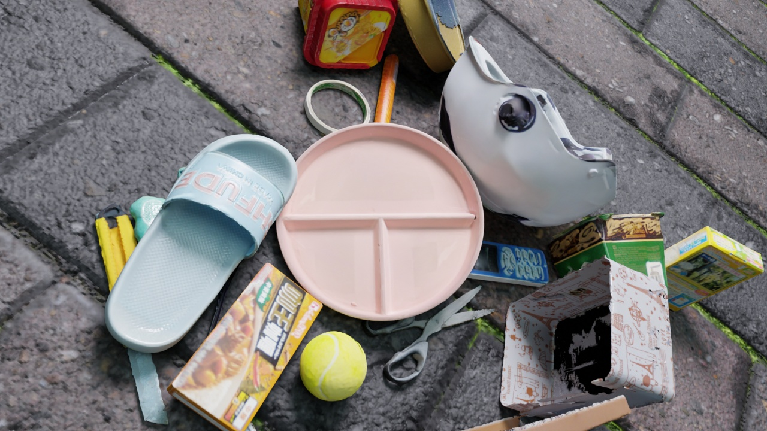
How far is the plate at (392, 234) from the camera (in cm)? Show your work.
Edge pixels: (275, 223), (484, 223)
Real span across the line of sight ≈ 23.4 cm
Span in pixels = 484 - 275 = 209 px
Focal length ≈ 550 px
Distance = focal length * real span / span in pixels = 550 * 23.4 / 209 = 61.6 cm
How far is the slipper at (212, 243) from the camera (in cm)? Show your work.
Edge pixels: (264, 138), (131, 349)
Real span across the line of sight ≈ 23.8 cm
Span in pixels = sqrt((264 - 131)^2 + (349 - 138)^2) = 249 px
Distance = focal length * real span / span in pixels = 550 * 23.8 / 249 = 52.6 cm
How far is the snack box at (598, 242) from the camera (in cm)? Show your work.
Edge pixels: (547, 251), (664, 247)
Real span across the line of sight ≈ 14.9 cm
Span in pixels = sqrt((664 - 547)^2 + (251 - 247)^2) = 117 px
Distance = focal length * real span / span in pixels = 550 * 14.9 / 117 = 70.0 cm
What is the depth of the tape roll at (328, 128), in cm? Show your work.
Edge pixels: (304, 107), (370, 107)
Real span across the line of sight ≈ 8.6 cm
Span in pixels = 370 - 304 = 66 px
Distance = focal length * real span / span in pixels = 550 * 8.6 / 66 = 71.7 cm
